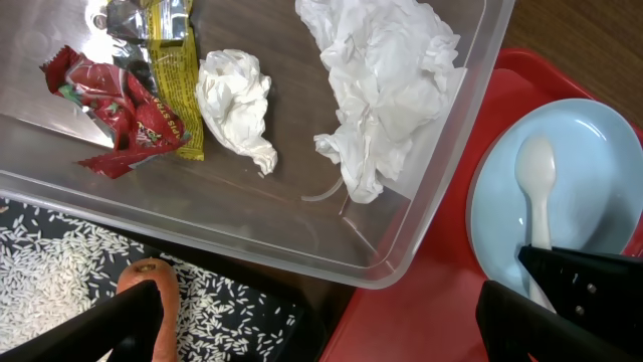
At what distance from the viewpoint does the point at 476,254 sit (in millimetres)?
288

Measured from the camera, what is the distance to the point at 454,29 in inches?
7.40

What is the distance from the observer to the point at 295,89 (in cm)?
24.8

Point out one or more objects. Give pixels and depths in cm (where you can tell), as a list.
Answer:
- clear plastic tub (252,241)
- glossy round plate (593,171): 31.1 cm
- smooth white spoon (534,171): 28.9 cm

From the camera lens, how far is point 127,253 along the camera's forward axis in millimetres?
242

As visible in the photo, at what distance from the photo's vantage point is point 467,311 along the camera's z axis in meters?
0.31

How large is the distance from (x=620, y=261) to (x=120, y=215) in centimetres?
31.3

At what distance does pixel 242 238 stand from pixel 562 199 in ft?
1.00

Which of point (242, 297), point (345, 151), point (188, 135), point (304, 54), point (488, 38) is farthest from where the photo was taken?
point (242, 297)

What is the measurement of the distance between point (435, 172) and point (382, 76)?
0.254 feet

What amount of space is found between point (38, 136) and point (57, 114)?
0.065 feet

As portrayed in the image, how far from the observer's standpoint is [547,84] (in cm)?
28.4

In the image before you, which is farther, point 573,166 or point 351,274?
point 573,166

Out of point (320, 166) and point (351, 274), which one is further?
point (320, 166)

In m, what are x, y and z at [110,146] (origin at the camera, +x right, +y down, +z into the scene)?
(-0.149, -0.025, 0.227)

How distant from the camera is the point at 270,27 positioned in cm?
23.6

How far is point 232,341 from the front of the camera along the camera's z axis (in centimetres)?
27.0

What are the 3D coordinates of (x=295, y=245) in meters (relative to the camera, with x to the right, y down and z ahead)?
(-0.021, 0.051, 0.264)
